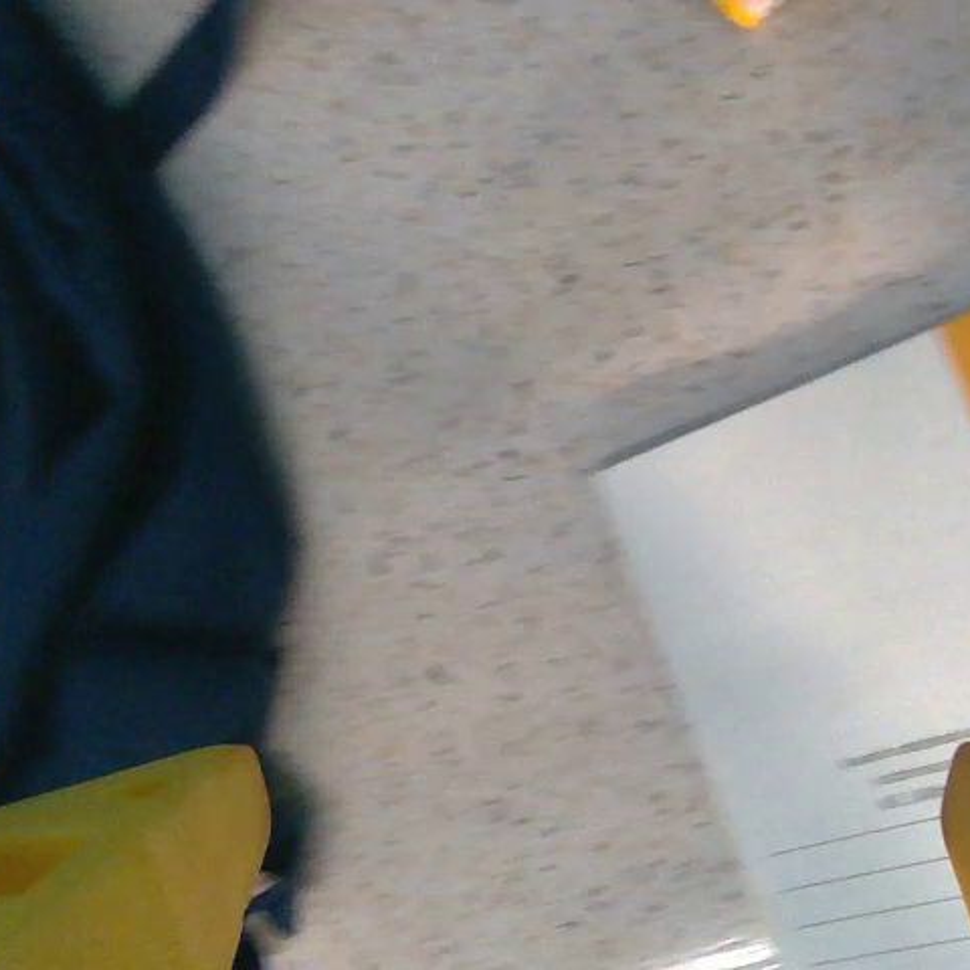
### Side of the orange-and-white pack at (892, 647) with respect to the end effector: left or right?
right

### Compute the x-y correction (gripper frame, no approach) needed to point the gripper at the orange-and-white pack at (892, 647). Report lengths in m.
right by 0.059 / down by 0.026

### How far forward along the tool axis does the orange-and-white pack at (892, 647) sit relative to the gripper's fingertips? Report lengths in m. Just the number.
0.061

